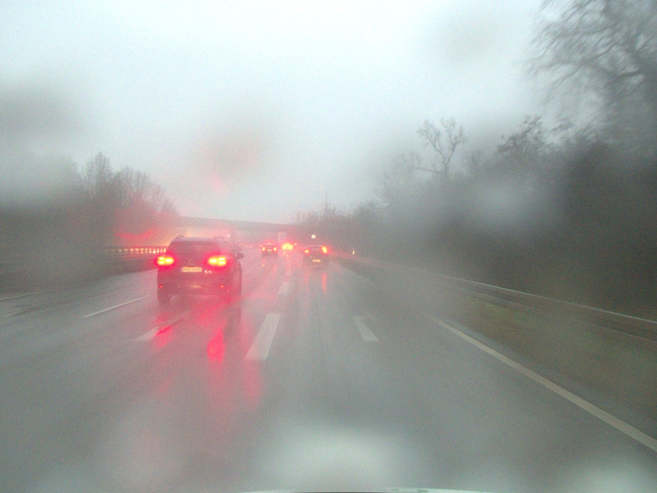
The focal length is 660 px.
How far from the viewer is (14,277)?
22623 mm

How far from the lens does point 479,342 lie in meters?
11.1

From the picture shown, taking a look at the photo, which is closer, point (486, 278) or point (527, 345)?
point (527, 345)

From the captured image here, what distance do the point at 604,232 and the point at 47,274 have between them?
2169 cm

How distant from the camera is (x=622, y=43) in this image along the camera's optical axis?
6.70 metres

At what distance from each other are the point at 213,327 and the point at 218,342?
14.2 inches

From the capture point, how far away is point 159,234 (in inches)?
593

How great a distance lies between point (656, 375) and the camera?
8.12 metres

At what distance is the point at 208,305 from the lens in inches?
597

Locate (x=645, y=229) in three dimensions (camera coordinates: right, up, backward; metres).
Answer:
(3.22, 0.16, -6.67)

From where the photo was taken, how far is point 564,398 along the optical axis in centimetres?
693

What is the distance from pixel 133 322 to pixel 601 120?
11403 millimetres

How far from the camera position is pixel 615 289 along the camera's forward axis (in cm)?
680

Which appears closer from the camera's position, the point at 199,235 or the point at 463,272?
the point at 199,235

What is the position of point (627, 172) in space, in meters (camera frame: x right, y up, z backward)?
(3.06, 0.72, -6.73)

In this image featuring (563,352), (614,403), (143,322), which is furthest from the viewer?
(143,322)

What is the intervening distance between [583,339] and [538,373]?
3.95 metres

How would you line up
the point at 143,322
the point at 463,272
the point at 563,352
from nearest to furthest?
1. the point at 563,352
2. the point at 143,322
3. the point at 463,272

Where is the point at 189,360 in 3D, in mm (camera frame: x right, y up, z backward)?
(-3152, -2464, -15061)

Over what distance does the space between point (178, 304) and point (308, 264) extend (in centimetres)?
2668

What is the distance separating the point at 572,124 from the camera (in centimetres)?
675

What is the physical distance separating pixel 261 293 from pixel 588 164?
32.9 feet

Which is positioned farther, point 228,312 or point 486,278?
point 486,278
